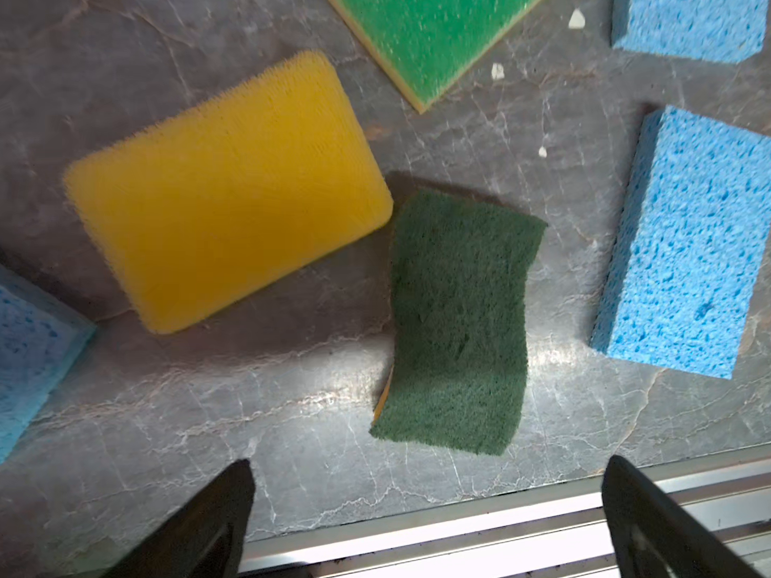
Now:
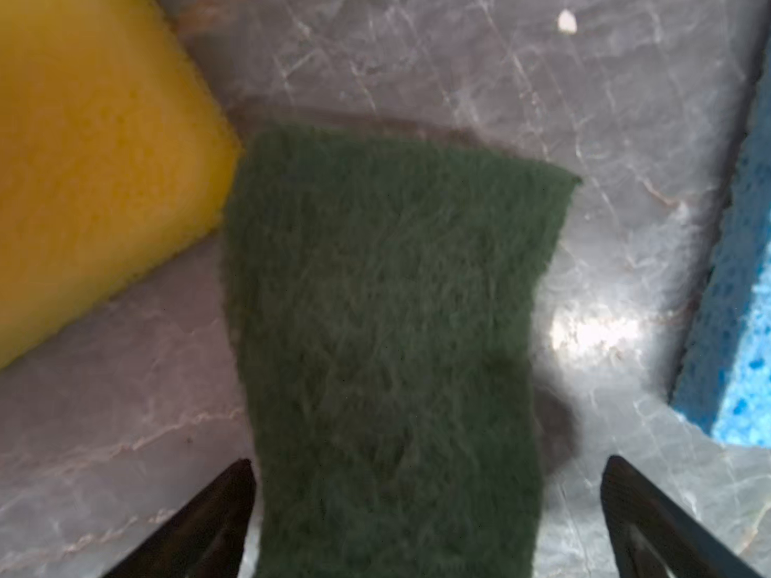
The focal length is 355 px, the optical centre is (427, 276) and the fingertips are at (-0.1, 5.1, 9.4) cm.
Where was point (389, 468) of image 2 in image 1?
[456, 354]
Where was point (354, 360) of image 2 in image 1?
[445, 298]
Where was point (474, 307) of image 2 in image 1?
[501, 277]
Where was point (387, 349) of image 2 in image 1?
[461, 294]
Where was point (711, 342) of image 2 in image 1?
[607, 309]
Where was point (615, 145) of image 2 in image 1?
[563, 210]
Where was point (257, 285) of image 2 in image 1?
[406, 260]
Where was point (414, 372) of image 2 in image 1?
[473, 306]
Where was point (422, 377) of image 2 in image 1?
[476, 308]
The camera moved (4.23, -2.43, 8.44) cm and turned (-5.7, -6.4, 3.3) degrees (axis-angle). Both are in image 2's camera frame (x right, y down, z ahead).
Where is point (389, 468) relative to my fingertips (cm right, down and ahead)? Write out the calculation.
Match in image 1: (456, 354)
Lens distortion: small
With the camera's turn undone = (456, 354) rotated by (5.7, 6.4, -3.3) degrees = (499, 316)
Parallax in y = 316 - 468 = -152 px
Pixels from centre = 316 - 276 = 40 px
Depth = (focal length × move down - pixels from centre × move ahead) / parallax = (355 × (-2.43) - 40 × 8.44) / (-152) = (-862.65 - 337.6) / (-152) = -1200.25 / (-152) = 7.9 cm
Right of the camera ≈ -0.9 cm
Down from the camera ≈ 4.0 cm
Offset = (right, down, depth) - fingertips = (-0.9, 4.0, 7.9) - (-0.1, 5.1, 9.4) = (-0.8, -1.1, -1.5) cm
Is that point where the fingertips would close? maybe
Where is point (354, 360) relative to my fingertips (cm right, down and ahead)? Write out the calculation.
Match in image 1: (445, 298)
Lens distortion: small
With the camera's turn undone = (445, 298) rotated by (5.7, 6.4, -3.3) degrees = (485, 260)
Parallax in x = 485 - 354 = 131 px
Pixels from centre = 485 - 427 = 58 px
Depth = (focal length × move right - pixels from centre × move ahead) / parallax = (355 × 4.23 - 58 × 8.44) / 131 = (1501.65 - 489.52) / 131 = 1012.13 / 131 = 7.7 cm
Right of the camera = (x - centre x) × depth / focal length = (354 - 427) × 7.7 / 355 = -1.6 cm
Down from the camera = (y - centre y) × depth / focal length = (360 - 276) × 7.7 / 355 = 1.8 cm
Offset = (right, down, depth) - fingertips = (-1.6, 1.8, 7.7) - (-0.1, 5.1, 9.4) = (-1.5, -3.3, -1.7) cm
Is that point where the fingertips would close? no
